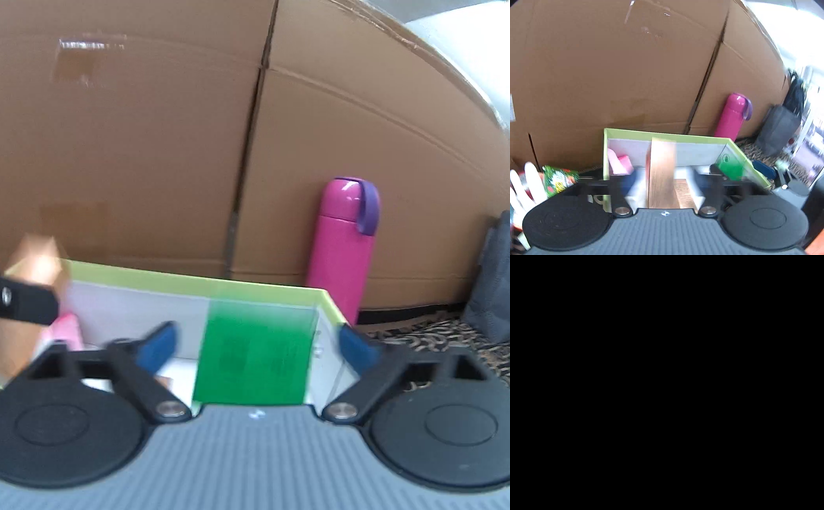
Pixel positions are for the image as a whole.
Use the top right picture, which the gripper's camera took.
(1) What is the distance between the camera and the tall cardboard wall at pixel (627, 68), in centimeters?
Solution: around 19.0 centimeters
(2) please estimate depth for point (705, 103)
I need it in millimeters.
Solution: around 325 millimeters
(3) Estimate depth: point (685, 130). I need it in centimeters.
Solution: around 34.4 centimeters
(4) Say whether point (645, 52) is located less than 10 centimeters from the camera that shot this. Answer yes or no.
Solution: no
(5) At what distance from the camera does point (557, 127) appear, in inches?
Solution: around 6.8 inches
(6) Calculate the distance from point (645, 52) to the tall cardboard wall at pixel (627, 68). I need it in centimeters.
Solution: around 3.5 centimeters
